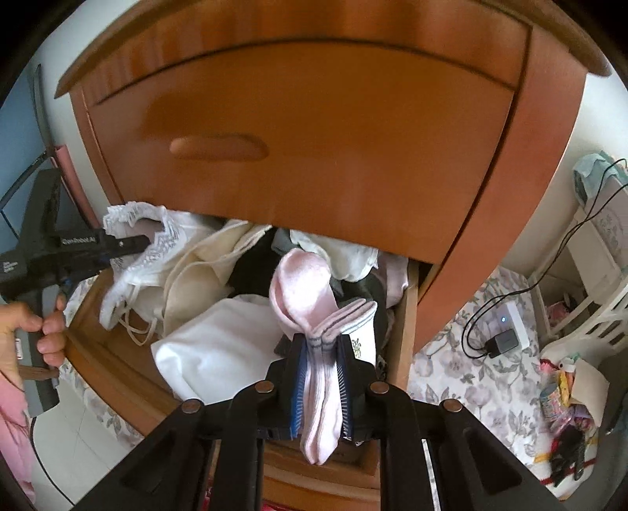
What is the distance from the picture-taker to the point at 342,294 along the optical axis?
21.5 centimetres

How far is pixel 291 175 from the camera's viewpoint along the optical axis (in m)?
0.156

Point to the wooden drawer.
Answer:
(113, 353)

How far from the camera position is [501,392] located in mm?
349

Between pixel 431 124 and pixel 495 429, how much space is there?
51.2 centimetres

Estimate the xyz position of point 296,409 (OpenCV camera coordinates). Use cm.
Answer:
(-0.7, 4.4, 7.2)

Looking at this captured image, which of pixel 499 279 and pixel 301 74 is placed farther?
pixel 499 279

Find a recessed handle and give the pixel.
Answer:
(219, 147)

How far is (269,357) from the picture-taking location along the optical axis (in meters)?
0.168

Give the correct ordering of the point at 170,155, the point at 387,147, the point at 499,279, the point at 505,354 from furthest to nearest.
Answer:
the point at 499,279 > the point at 505,354 > the point at 170,155 > the point at 387,147

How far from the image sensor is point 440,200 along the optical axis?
13.6 cm

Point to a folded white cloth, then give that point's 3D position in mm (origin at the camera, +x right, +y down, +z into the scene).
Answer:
[211,353], at (-74, 53, 153)

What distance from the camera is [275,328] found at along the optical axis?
18.0 cm

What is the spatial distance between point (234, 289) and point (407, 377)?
167 mm

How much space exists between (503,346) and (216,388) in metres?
0.502

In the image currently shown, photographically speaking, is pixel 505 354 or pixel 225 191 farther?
pixel 505 354

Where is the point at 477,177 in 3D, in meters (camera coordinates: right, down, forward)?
(0.096, -0.060, 0.114)

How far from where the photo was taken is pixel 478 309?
464 millimetres

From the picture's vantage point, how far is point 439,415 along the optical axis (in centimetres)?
6.4

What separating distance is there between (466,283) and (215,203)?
232 millimetres
